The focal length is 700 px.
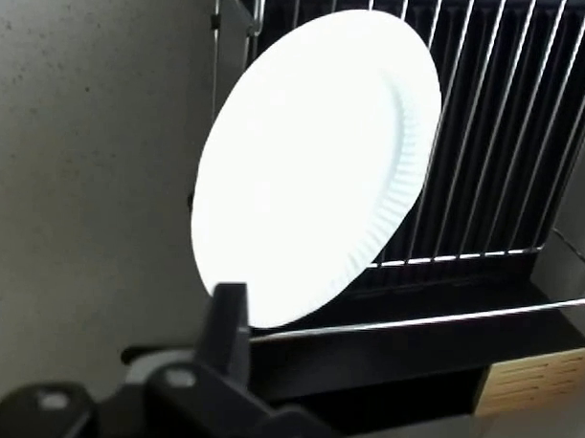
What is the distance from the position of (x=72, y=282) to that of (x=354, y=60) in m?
0.328

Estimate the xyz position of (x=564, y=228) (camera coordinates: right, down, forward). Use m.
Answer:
(0.269, 0.009, 0.692)

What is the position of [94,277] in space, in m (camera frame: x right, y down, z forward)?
(-0.177, 0.053, 0.629)

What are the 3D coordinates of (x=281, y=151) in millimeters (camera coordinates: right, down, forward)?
(-7, -46, 483)

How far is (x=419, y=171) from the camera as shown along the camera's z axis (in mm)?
540

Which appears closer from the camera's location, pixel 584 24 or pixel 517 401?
pixel 584 24

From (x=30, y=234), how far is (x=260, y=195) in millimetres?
222

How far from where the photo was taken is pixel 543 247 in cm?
65.6

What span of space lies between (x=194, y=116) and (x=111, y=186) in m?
0.091

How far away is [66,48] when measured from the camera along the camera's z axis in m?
0.514

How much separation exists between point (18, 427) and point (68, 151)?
48.4cm

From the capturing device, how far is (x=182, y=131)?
57.6 centimetres

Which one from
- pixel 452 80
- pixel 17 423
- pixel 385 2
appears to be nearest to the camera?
pixel 17 423

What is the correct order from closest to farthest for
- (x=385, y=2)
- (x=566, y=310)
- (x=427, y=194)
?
(x=385, y=2) < (x=427, y=194) < (x=566, y=310)

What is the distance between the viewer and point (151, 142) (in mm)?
573

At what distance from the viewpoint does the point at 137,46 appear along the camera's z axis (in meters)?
0.528

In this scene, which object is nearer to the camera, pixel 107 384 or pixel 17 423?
pixel 17 423

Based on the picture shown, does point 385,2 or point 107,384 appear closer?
point 385,2

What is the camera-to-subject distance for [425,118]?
51.4 centimetres

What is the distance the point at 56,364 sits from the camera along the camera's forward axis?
67.1 cm

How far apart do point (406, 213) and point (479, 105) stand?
10.8 cm

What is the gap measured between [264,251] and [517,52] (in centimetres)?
25.2

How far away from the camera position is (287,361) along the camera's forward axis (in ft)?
1.853
